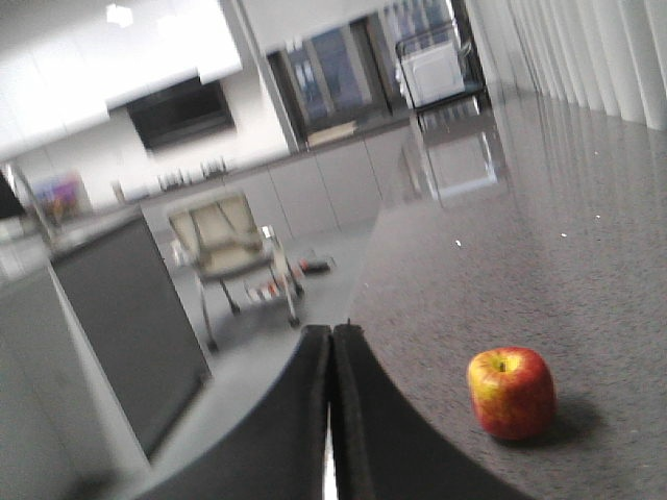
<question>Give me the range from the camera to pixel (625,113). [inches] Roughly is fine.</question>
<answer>approximately 53 in</answer>
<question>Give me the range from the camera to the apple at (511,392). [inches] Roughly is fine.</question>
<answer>approximately 16 in</answer>
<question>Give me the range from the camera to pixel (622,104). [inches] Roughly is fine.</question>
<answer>approximately 53 in</answer>
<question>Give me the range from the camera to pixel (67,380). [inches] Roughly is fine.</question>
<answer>approximately 76 in</answer>
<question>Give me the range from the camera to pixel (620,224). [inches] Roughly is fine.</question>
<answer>approximately 30 in</answer>
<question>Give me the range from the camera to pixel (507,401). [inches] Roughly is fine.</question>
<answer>approximately 16 in</answer>
